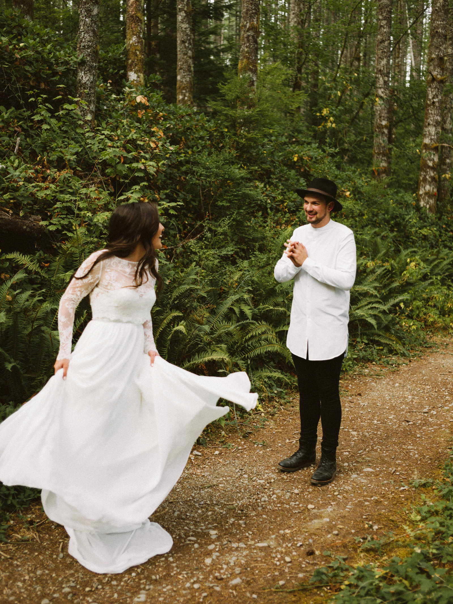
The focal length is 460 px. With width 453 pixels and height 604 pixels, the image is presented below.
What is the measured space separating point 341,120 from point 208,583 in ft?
56.4

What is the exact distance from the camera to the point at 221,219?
8.66 m

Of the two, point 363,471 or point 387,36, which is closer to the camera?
point 363,471

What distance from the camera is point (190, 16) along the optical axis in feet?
43.4

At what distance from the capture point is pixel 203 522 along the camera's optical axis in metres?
3.84

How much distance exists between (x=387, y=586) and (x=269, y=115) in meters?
10.8

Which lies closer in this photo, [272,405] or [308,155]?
[272,405]

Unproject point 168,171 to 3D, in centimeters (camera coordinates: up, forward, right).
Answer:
(255, 892, -114)

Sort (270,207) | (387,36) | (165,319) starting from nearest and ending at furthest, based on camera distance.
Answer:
1. (165,319)
2. (270,207)
3. (387,36)

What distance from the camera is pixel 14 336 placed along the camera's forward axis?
4.85 m

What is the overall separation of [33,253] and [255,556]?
16.5 ft

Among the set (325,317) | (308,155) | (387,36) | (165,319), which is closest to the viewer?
(325,317)

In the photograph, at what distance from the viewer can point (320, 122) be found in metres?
17.7

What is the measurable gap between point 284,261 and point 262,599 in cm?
291

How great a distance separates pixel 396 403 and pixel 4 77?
29.1ft

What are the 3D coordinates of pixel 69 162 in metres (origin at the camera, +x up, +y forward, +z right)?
(2.34, 7.63, -2.63)

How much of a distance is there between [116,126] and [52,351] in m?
5.39

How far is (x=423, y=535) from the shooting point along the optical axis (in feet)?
10.9

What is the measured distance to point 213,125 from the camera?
10.9 meters

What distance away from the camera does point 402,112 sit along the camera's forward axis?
19625mm

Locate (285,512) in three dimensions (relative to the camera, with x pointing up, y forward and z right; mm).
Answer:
(-1841, 3977, 518)

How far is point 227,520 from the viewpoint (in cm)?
387

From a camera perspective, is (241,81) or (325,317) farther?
(241,81)
